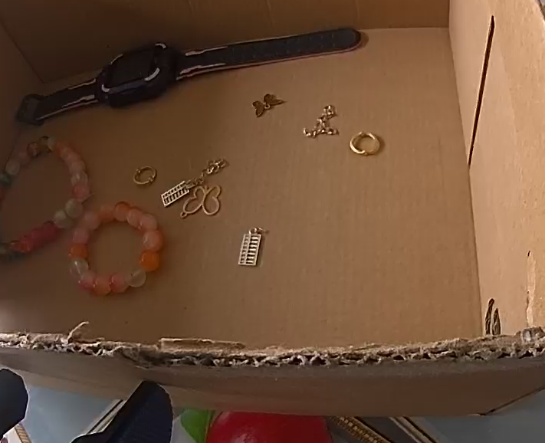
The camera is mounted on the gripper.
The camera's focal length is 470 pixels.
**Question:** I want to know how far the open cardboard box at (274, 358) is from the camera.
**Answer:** approximately 7.5 cm

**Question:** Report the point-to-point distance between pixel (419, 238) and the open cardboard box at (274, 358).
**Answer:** approximately 13.3 cm

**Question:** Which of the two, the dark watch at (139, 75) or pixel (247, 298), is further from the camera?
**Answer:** the dark watch at (139, 75)

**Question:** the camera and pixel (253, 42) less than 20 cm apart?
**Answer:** no

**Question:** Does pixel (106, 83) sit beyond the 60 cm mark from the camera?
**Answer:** no

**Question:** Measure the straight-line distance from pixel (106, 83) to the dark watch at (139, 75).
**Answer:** approximately 2.6 cm

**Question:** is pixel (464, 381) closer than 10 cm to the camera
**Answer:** yes

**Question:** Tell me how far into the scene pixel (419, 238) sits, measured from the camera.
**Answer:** approximately 19.2 cm

